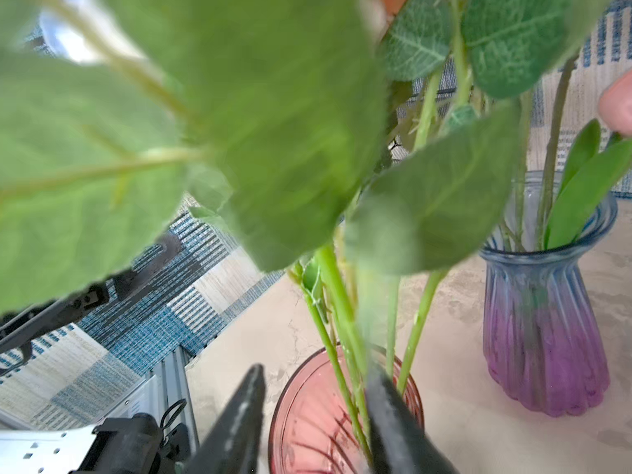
**How far must I translate sideways so my jaws align with the purple-blue vase near [545, 314], in inches? Digits only. Use signs: + is right.**
+7.5

**Would the hand remain short of the purple-blue vase near [545, 314] following a 2in forward move along its axis? Yes or no?**
yes

